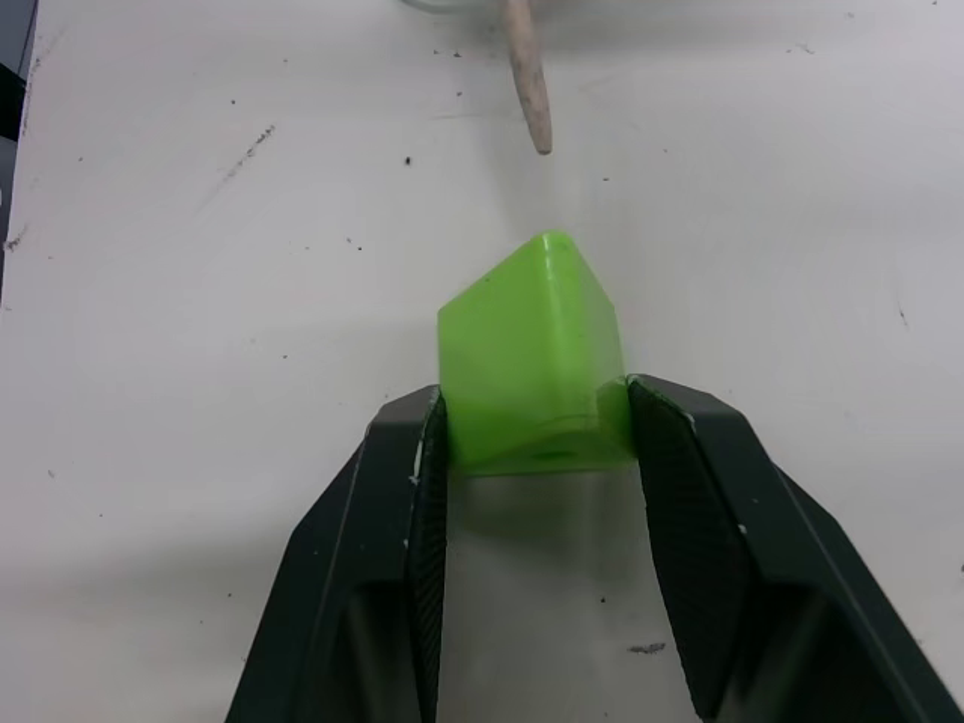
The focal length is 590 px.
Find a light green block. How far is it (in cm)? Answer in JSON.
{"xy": [535, 363], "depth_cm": 8.1}
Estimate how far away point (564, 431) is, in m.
0.08
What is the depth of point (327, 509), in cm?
6.7
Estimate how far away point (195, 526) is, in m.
0.09
